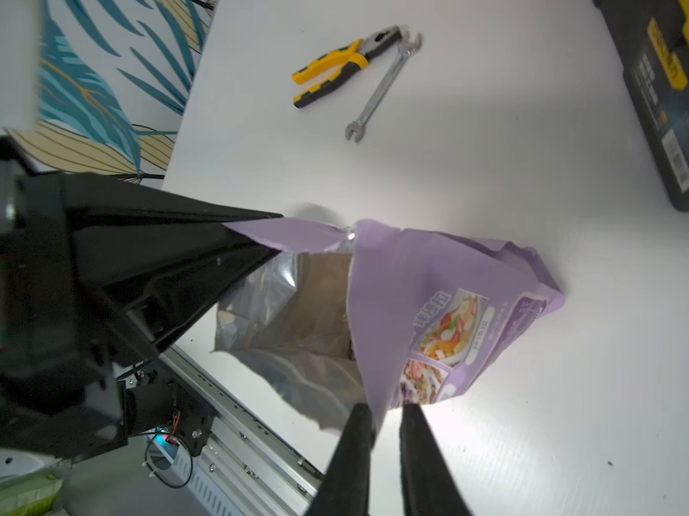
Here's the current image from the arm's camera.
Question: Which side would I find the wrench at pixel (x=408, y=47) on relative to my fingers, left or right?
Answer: right

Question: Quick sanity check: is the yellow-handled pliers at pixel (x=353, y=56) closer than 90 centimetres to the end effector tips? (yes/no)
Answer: yes

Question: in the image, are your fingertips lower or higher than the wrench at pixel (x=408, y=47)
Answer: lower

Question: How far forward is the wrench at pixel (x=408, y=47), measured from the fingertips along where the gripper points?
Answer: 378 millimetres

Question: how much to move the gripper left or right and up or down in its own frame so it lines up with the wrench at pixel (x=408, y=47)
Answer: right 25 millimetres, up 139 millimetres

